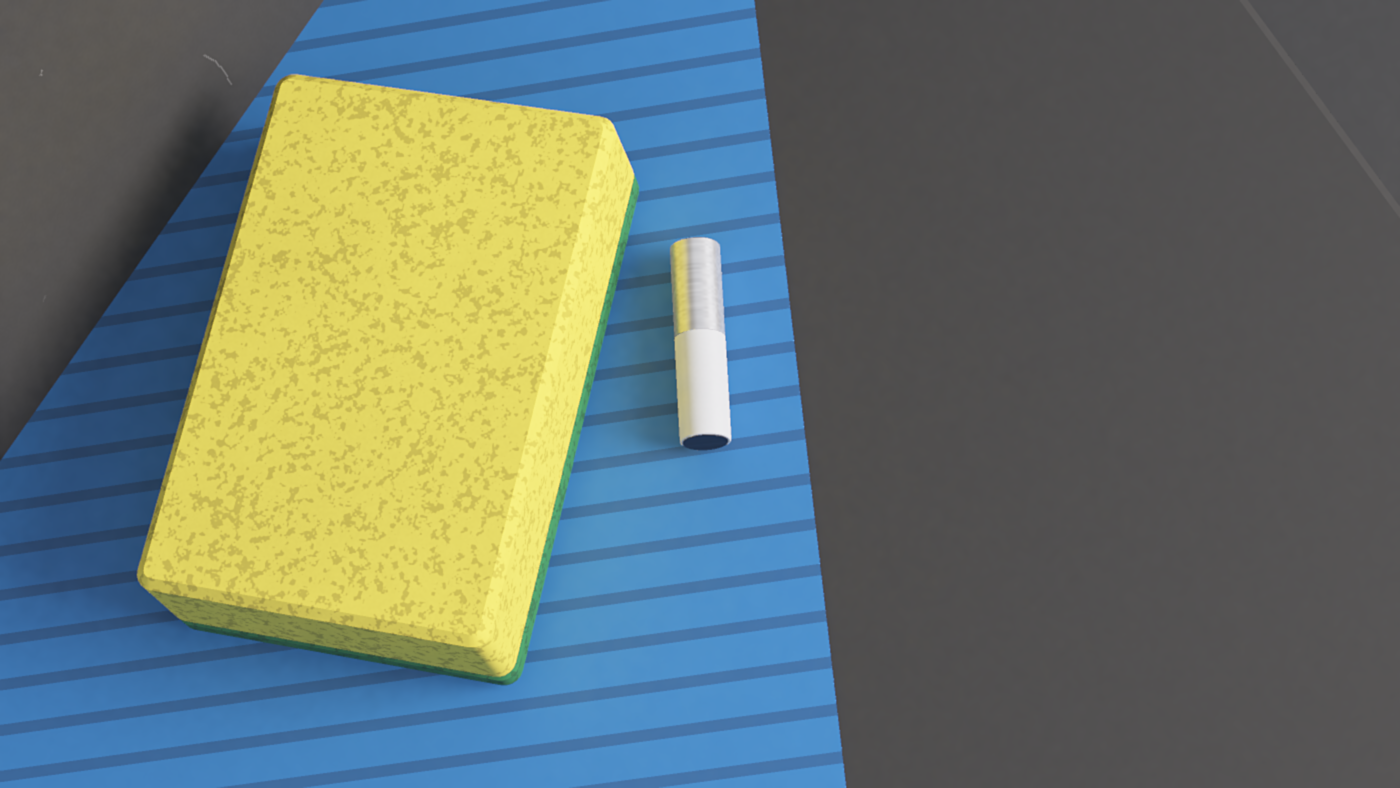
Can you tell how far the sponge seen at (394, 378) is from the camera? 63.3 cm
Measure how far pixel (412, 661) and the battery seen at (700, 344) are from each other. 8.8 cm
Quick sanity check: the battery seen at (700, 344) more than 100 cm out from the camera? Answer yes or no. no
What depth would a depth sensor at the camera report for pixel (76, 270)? 66.6 cm
